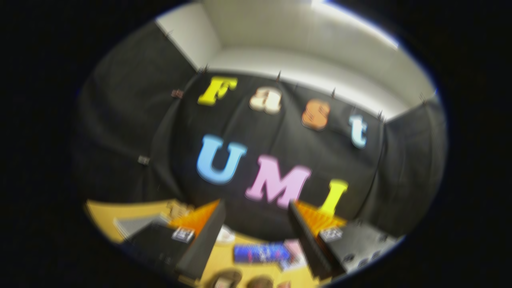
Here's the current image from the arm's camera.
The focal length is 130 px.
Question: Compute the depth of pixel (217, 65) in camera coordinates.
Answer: Depth: 121.6 centimetres.

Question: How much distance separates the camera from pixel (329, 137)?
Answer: 83.4 centimetres, roughly.

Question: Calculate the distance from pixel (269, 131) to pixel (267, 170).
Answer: About 29.8 centimetres.

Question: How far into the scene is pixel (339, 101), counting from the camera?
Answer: The camera is 89.5 centimetres from pixel (339, 101).

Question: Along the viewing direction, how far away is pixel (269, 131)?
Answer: Its depth is about 87.5 centimetres.

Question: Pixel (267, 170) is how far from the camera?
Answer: The camera is 81.3 centimetres from pixel (267, 170).

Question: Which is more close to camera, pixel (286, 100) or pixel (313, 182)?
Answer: Pixel (313, 182), by the look of it.

